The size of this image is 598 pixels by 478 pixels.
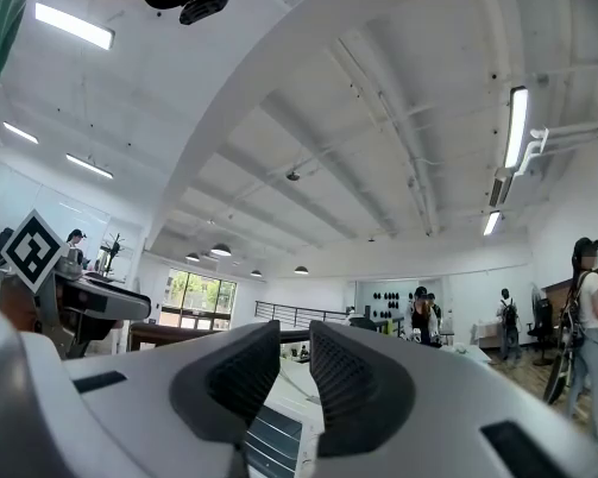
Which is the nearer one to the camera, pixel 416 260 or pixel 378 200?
pixel 378 200

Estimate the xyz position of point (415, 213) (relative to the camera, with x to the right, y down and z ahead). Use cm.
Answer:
(319.6, -69.3, 440.0)

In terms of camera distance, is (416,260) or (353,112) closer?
(353,112)

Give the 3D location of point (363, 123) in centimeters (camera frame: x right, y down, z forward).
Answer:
(95.2, -171.1, 229.3)

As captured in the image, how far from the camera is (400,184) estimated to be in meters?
3.475

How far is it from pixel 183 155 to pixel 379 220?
492.6 cm

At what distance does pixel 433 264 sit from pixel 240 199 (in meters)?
6.110

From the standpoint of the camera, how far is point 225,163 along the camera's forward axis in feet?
11.842

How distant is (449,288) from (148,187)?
9412 mm

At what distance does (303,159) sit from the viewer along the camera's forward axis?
10.743 ft

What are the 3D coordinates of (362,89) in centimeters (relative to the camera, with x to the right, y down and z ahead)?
(74.6, -175.2, 167.7)

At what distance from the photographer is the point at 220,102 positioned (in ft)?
2.696

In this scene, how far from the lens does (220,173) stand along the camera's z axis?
3956 millimetres

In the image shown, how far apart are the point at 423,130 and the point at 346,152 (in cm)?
131.8

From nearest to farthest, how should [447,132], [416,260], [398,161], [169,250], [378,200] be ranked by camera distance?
1. [447,132]
2. [398,161]
3. [378,200]
4. [416,260]
5. [169,250]

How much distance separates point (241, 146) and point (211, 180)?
1642 millimetres

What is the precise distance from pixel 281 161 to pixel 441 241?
5.300m

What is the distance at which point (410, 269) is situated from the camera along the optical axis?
5.221 metres

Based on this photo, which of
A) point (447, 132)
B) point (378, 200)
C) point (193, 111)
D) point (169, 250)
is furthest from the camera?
point (169, 250)

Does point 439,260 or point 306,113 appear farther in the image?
point 439,260

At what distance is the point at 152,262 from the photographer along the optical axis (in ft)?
21.155

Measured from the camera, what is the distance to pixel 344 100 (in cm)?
200.6

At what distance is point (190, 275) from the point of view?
24.432ft
